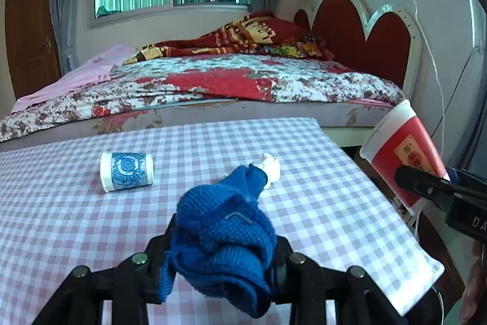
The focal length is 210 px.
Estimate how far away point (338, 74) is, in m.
0.671
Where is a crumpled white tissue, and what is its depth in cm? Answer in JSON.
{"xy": [271, 166], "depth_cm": 33.9}
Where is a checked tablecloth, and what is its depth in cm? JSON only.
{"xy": [55, 223], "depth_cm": 26.0}
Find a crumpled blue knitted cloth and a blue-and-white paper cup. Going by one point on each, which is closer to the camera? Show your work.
Crumpled blue knitted cloth: at (224, 241), depth ≈ 7.7 cm
Blue-and-white paper cup: at (126, 170), depth ≈ 29.9 cm
Depths: 7.7 < 29.9
Closer to the camera: crumpled blue knitted cloth
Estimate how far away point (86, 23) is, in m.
1.346
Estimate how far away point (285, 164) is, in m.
0.379
